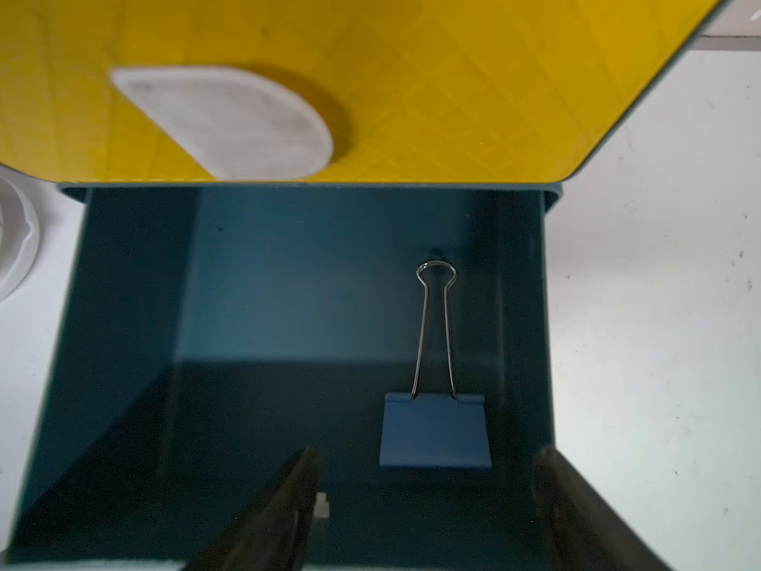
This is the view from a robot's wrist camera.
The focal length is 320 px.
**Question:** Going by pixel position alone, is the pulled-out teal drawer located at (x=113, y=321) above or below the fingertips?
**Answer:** above

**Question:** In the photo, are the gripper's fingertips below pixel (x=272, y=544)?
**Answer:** no

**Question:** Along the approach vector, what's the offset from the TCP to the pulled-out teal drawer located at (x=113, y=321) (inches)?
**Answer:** 1.9in

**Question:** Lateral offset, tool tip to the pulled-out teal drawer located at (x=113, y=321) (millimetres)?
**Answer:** 130mm to the left

